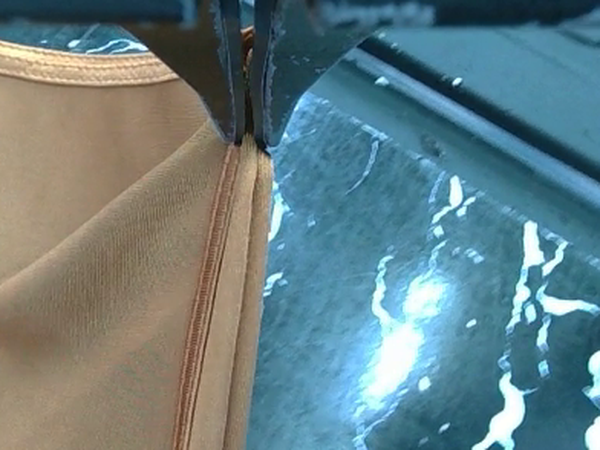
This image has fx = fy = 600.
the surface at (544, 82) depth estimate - 27.7 centimeters.
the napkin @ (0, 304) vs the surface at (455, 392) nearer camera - The napkin @ (0, 304).
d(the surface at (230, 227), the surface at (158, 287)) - 4.1 centimeters.
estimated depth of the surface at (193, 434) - 17.2 centimeters.
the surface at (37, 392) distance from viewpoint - 17.0 centimeters.
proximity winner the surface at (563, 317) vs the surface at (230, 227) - The surface at (230, 227).
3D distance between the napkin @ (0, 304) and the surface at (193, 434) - 7.0 centimeters.
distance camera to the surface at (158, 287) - 17.5 centimeters.
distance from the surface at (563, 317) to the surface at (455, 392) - 5.5 centimeters.
